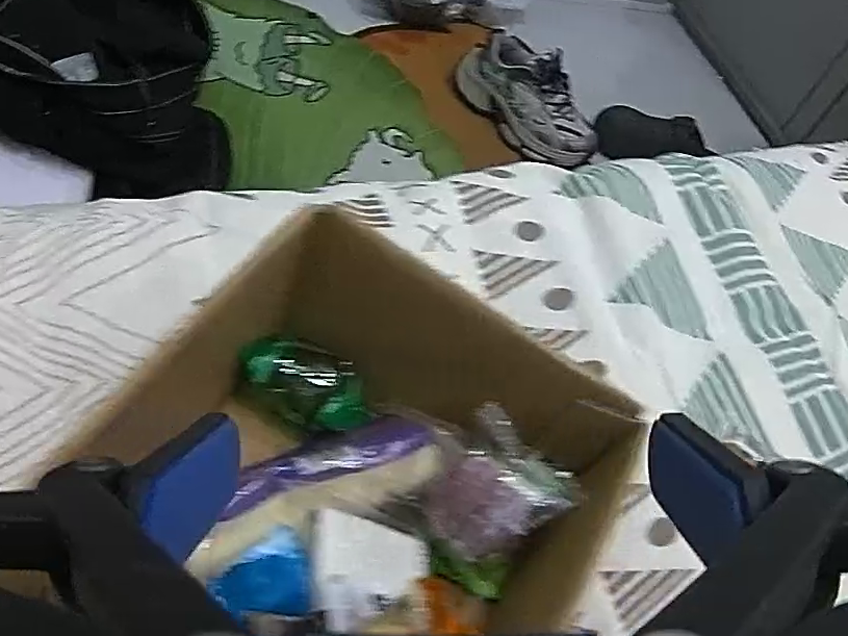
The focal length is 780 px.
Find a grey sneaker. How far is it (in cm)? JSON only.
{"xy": [510, 82], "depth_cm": 116.5}
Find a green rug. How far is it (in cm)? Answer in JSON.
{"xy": [313, 106], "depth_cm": 111.2}
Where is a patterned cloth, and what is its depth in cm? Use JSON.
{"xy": [794, 299], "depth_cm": 48.5}
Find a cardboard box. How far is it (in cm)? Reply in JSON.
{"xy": [326, 280], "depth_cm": 30.9}
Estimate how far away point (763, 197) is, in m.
0.54
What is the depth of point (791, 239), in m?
0.52
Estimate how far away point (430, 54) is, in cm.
127.1
